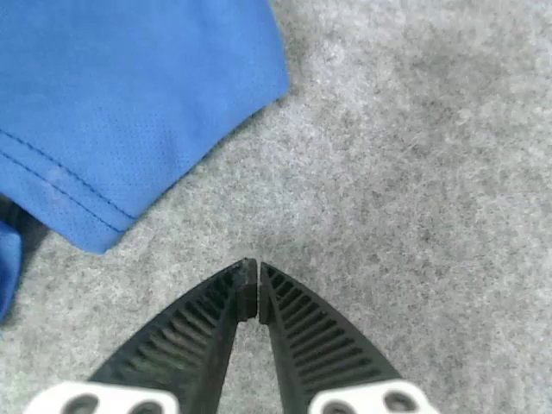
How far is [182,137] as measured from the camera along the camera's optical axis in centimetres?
13.1

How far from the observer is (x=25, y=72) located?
0.414 feet

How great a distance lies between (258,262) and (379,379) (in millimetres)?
66

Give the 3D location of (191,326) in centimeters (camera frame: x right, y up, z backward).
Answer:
(-2.3, -2.9, -9.5)

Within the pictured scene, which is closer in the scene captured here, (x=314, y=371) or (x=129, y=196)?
(x=314, y=371)

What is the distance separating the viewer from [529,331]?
14.0cm

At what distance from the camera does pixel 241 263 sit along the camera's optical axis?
12.4cm

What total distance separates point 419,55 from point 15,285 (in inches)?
6.49

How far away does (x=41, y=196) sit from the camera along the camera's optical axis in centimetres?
12.2

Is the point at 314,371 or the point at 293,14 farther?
the point at 293,14

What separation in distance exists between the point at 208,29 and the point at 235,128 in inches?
1.33

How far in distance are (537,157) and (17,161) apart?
17.9cm

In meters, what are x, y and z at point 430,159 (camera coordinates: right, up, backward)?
(0.054, 0.017, -0.144)

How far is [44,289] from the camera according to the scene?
0.132 m

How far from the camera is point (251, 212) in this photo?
0.138m

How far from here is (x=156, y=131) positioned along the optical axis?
0.416ft

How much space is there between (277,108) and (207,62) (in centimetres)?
2.9

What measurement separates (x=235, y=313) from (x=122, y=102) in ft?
0.251

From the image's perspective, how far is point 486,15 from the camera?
0.491 ft

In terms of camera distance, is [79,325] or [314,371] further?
[79,325]

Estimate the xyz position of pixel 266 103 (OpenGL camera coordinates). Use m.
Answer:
(-0.006, 0.036, -0.137)
